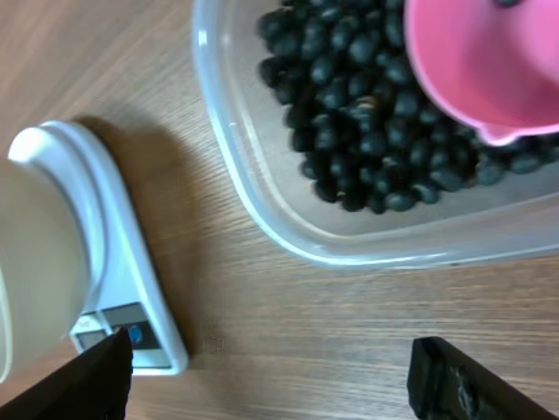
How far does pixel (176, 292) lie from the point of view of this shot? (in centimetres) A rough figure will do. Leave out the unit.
31
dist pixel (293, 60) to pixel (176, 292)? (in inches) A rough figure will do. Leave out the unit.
8
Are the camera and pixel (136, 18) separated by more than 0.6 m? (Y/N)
N
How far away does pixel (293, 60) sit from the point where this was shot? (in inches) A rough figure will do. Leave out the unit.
6
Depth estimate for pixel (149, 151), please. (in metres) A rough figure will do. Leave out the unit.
0.30
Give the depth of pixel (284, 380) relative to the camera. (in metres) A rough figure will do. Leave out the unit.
0.26
